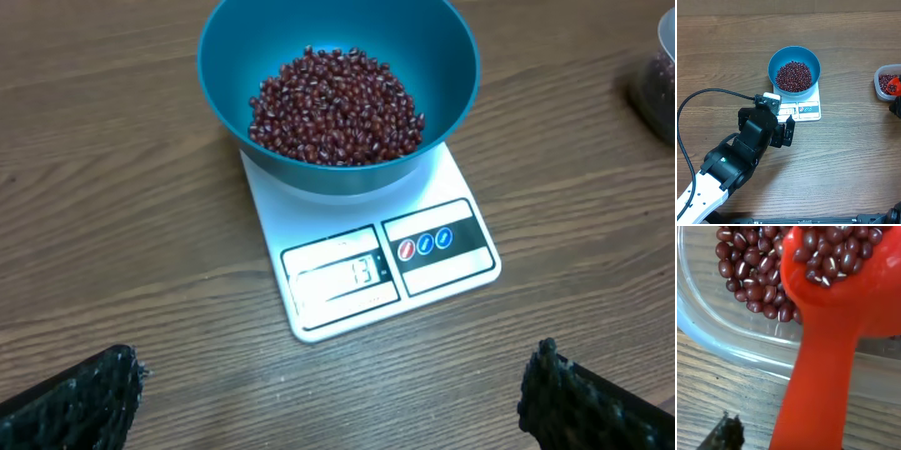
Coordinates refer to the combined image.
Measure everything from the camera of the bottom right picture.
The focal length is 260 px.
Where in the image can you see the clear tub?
(682,314)

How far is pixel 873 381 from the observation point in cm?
7.4

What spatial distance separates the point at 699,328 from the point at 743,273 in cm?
3.8

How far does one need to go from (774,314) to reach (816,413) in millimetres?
54

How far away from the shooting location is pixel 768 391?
0.152 meters

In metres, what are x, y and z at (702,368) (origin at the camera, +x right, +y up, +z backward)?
(-0.053, -0.019, -0.158)

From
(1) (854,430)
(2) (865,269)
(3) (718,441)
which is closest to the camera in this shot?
(3) (718,441)

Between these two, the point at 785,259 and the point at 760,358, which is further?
the point at 785,259

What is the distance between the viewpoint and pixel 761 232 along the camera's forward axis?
0.104 m

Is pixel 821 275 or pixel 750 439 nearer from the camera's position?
pixel 821 275

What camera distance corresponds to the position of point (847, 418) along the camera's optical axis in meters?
0.146

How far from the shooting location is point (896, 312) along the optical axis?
0.092m

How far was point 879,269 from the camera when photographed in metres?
0.095

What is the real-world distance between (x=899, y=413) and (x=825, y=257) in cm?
9.4

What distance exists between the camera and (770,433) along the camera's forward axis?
15.4 cm

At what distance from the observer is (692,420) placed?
16.2 cm

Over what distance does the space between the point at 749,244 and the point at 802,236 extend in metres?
0.022

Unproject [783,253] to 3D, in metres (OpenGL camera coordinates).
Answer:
(-0.002, 0.032, -0.099)

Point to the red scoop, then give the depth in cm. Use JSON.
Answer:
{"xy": [811, 394], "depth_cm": 6.5}
